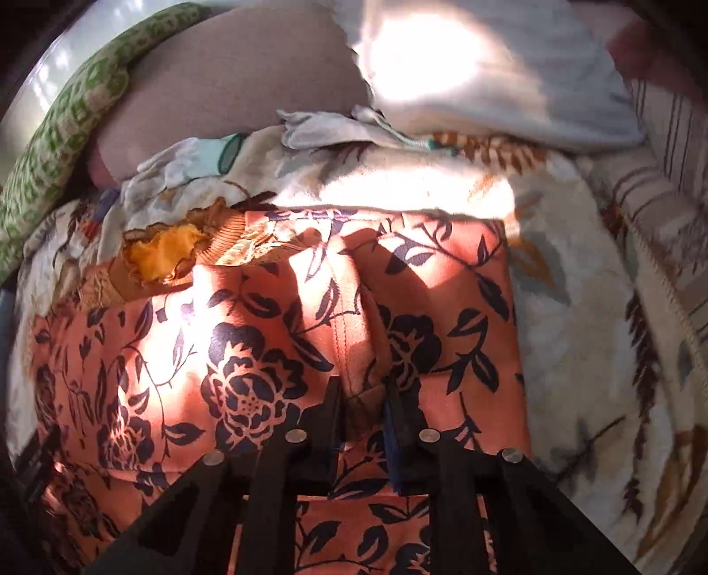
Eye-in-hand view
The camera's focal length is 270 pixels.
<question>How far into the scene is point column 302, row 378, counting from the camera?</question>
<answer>Approximately 120 millimeters.</answer>
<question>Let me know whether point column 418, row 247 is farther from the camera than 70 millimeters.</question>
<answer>Yep.</answer>
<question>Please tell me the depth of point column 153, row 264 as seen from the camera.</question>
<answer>Approximately 188 millimeters.</answer>
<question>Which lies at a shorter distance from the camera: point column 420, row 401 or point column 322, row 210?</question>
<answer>Point column 420, row 401.</answer>
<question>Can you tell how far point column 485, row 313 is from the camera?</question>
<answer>Approximately 143 millimeters.</answer>
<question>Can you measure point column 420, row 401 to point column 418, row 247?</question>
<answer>Approximately 90 millimeters.</answer>
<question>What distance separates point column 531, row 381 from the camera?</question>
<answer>Approximately 145 millimeters.</answer>
